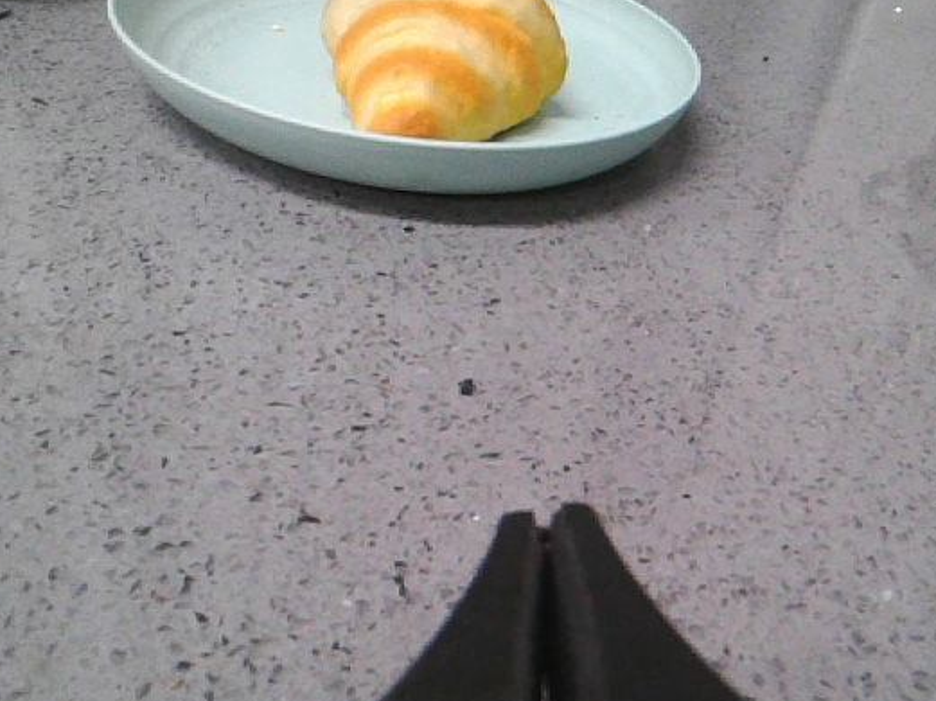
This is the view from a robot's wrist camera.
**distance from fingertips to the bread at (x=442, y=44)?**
around 201 millimetres

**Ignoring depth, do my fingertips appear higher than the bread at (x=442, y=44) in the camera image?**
no

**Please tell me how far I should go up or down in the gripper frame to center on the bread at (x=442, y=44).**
up 59 millimetres

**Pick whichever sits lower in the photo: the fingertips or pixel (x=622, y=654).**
pixel (x=622, y=654)

